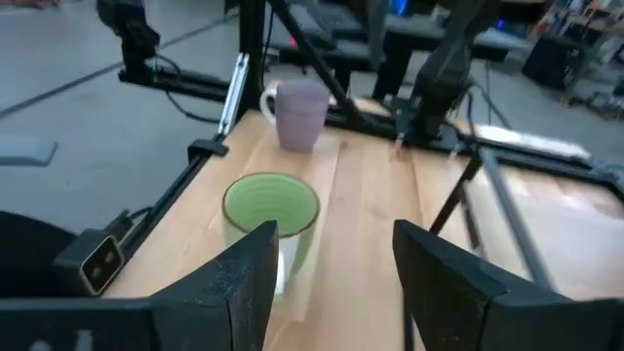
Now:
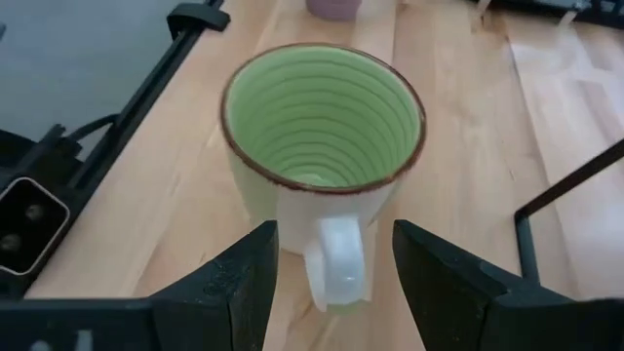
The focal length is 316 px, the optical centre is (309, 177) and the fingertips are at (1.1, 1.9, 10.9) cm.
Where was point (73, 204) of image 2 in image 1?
[125, 256]
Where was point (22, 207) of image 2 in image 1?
[106, 252]
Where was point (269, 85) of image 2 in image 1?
[249, 190]
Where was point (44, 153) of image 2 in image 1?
[117, 225]
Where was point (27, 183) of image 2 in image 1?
[111, 240]
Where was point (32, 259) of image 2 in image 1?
[102, 285]
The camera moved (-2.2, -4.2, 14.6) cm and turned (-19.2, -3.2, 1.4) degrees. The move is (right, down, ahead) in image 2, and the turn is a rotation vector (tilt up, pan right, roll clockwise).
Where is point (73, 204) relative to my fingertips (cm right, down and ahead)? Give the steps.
Match in image 1: (125, 256)
Lens distortion: small
With the camera's turn undone = (125, 256) rotated by (19.2, 3.2, -1.4) degrees = (153, 152)
Parallax in x = 153 − 73 = 80 px
Pixels from centre = 153 − 309 = -156 px
Depth = (focal length × move right − pixels from centre × move ahead) / parallax = (316 × (-2.2) − (-156) × 14.6) / 80 = (-695.2 − (-2277.6)) / 80 = 1582.4 / 80 = 19.8 cm
Right of the camera ≈ -15.0 cm
Down from the camera ≈ 1.7 cm
From the fingertips = (right, down, depth) − fingertips = (-15.0, 1.7, 19.8) − (1.1, 1.9, 10.9) = (-16.1, -0.2, 8.9) cm
Between the fingers? no
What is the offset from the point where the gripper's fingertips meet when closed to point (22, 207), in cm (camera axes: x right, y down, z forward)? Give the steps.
Match in image 1: (106, 252)
Lens distortion: small
With the camera's turn undone = (106, 252) rotated by (19.2, 3.2, -1.4) degrees = (135, 148)
Parallax in x = 135 − 22 = 113 px
Pixels from centre = 135 − 309 = -174 px
Depth = (focal length × move right − pixels from centre × move ahead) / parallax = (316 × (-2.2) − (-174) × 14.6) / 113 = (-695.2 − (-2540.4)) / 113 = 1845.2 / 113 = 16.3 cm
Right of the camera ≈ -15.0 cm
Down from the camera ≈ 1.6 cm
From the fingertips = (right, down, depth) − fingertips = (-15.0, 1.6, 16.3) − (1.1, 1.9, 10.9) = (-16.1, -0.3, 5.4) cm
Between the fingers? no
